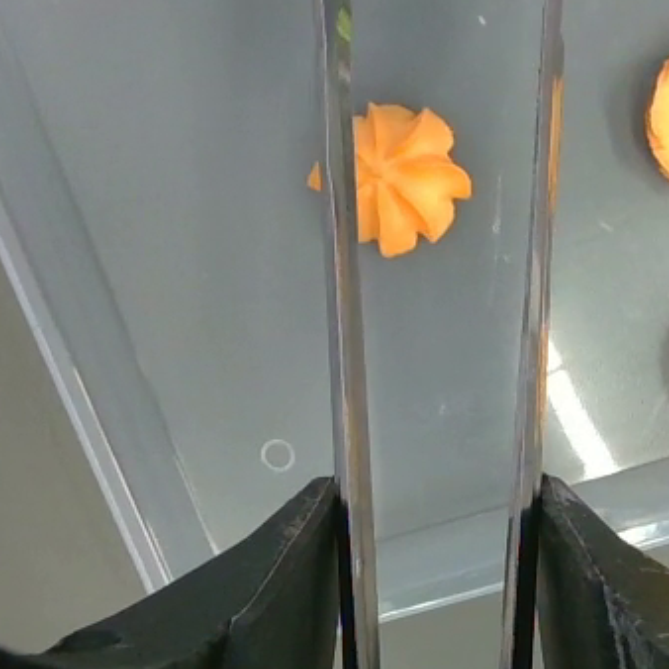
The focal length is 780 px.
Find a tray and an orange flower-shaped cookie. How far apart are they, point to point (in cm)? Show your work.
Tray: pixel (115, 68), depth ≈ 22.5 cm
Orange flower-shaped cookie: pixel (410, 183), depth ≈ 21.4 cm
Difference in the image plane ≈ 9.4 cm
Depth difference = 22.5 − 21.4 = 1.1 cm
Straight-line distance = √(difference in the image plane² + depth difference²) = √(9.4² + 1.1²) = 9.5 cm
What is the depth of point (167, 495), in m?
0.25
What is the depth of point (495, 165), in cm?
22.5
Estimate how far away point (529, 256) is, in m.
0.23
